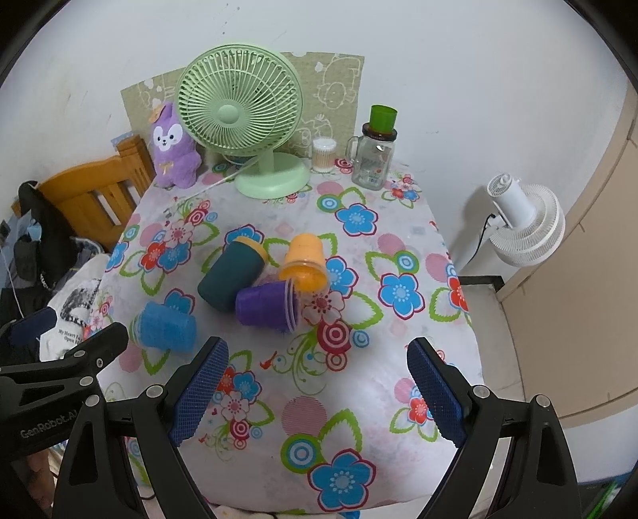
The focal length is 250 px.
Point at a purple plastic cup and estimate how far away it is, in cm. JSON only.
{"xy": [269, 305], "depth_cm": 29.7}
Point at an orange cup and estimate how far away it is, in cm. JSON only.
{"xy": [304, 264], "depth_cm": 32.0}
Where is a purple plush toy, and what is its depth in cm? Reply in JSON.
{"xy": [176, 159], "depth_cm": 45.8}
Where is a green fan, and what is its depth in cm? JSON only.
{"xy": [240, 102], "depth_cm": 28.2}
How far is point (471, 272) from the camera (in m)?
1.162
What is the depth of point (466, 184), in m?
0.660
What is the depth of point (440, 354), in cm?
32.5
